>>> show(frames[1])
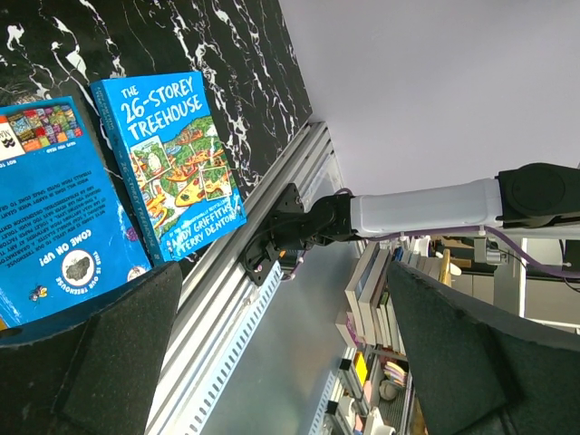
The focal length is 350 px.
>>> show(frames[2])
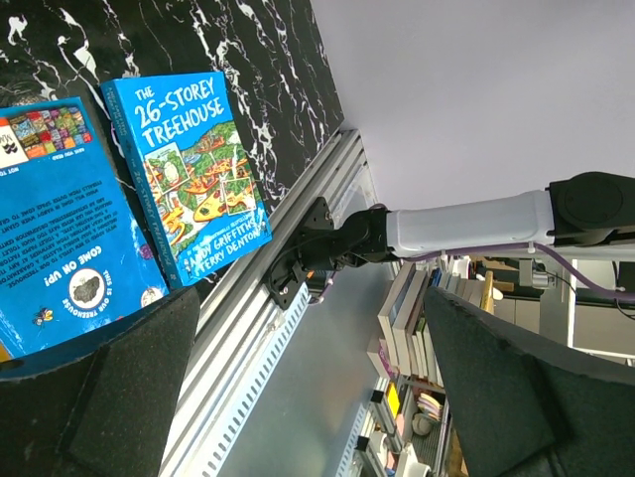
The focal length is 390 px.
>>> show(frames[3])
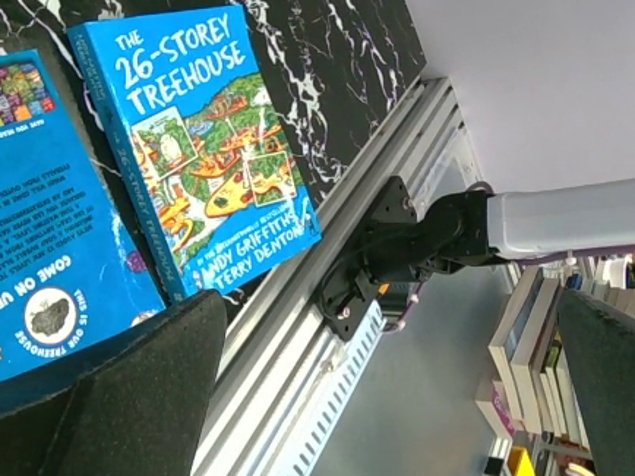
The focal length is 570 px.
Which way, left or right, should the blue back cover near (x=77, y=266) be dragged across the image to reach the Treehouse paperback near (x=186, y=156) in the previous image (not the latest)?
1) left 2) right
2
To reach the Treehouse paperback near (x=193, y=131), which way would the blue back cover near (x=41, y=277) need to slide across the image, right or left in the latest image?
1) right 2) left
1
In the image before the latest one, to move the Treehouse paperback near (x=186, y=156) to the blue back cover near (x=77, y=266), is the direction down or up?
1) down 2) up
1
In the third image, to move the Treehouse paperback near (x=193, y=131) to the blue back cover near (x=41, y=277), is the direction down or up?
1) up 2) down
2
